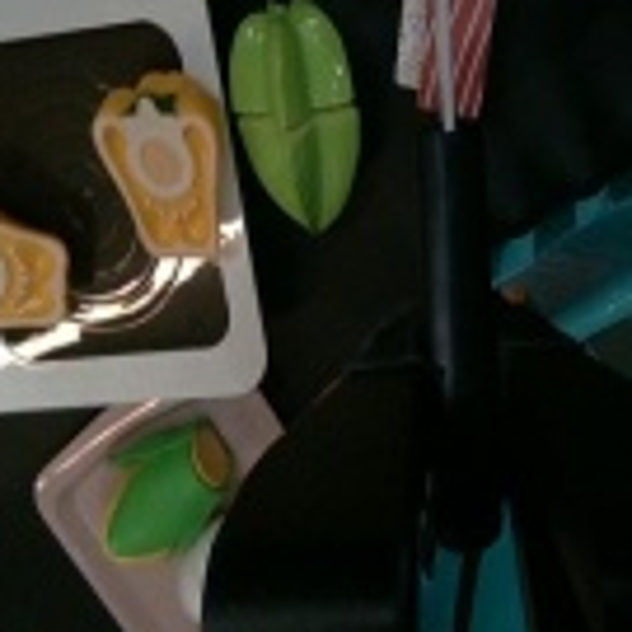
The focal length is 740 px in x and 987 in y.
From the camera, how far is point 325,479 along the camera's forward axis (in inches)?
3.39

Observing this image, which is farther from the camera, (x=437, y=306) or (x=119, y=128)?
(x=119, y=128)

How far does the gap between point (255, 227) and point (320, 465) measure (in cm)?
28.2

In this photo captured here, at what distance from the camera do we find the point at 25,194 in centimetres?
34.8

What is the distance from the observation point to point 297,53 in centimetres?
29.5

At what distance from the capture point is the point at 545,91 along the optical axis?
0.31 meters

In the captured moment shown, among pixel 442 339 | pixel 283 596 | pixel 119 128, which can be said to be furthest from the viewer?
pixel 119 128

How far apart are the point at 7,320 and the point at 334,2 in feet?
0.59

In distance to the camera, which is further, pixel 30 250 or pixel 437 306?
pixel 30 250

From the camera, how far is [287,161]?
0.31 metres

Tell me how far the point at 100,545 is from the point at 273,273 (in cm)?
18.2

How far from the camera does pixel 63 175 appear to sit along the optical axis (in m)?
0.34

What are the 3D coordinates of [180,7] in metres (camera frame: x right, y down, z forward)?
(-0.054, -0.093, 0.298)

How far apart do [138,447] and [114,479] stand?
0.04 metres

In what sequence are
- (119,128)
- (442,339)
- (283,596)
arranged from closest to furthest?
(283,596)
(442,339)
(119,128)

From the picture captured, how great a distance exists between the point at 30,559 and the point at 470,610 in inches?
11.09

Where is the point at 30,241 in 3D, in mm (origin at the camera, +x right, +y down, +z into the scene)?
(-122, -25, 334)

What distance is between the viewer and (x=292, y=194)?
1.063 ft

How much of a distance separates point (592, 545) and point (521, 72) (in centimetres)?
26.6

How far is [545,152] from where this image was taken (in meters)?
0.32

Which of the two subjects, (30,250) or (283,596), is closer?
(283,596)

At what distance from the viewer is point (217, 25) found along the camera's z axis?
1.087 feet

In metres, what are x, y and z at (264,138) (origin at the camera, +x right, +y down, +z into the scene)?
(-0.021, -0.057, 0.313)
